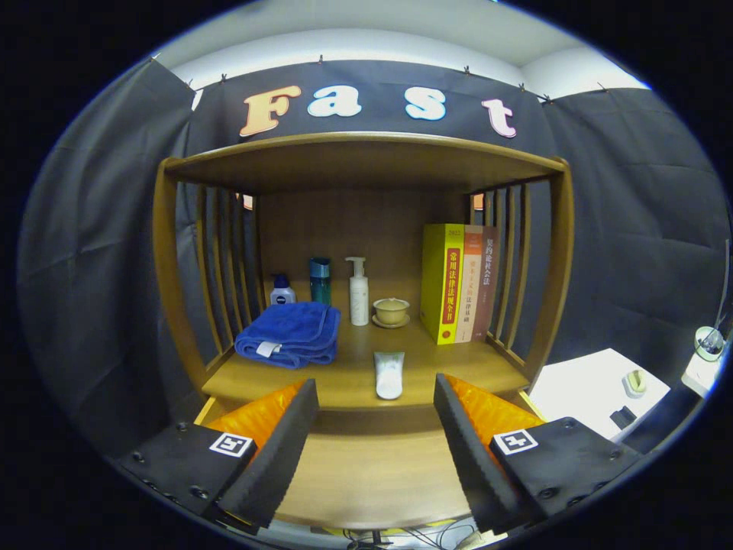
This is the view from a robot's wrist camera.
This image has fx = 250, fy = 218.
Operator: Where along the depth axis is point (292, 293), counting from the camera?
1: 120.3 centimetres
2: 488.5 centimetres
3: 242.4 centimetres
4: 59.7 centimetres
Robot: 4: 59.7 centimetres
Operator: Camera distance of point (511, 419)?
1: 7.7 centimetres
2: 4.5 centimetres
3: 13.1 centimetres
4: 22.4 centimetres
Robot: 1: 7.7 centimetres
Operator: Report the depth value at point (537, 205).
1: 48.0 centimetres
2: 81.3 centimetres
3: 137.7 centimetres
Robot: 2: 81.3 centimetres
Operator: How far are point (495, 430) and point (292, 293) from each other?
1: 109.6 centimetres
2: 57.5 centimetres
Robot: 2: 57.5 centimetres
